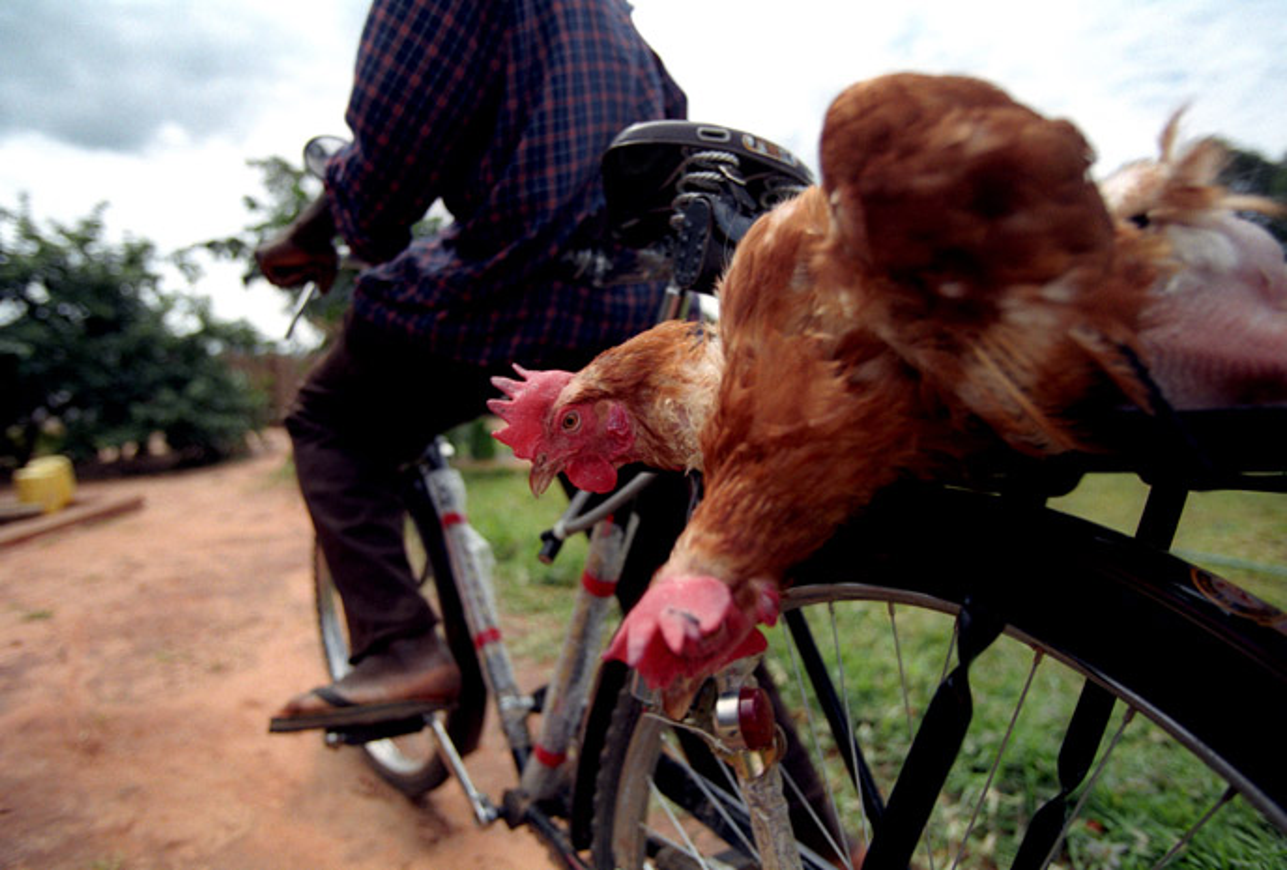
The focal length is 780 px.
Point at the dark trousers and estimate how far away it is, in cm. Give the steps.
Position in the image: (365, 463)
Endpoints: (358, 657), (388, 335)
Size in pixels = sqrt((388 - 358)^2 + (657 - 335)^2) = 323 px
Real size: about 46.3 cm
Depth = focal length * real size / size in pixels = 780 * 46.3 / 323 = 111.8 cm
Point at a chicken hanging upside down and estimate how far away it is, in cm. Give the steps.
Position in the image: (857, 354)
Endpoints: (610, 646), (1087, 163)
Size in pixels = sqrt((1087 - 610)^2 + (646 - 163)^2) = 679 px
Real size: about 40.3 cm
Depth = focal length * real size / size in pixels = 780 * 40.3 / 679 = 46.3 cm
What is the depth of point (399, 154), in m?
0.90
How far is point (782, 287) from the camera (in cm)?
49.9
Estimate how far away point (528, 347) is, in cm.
93.7
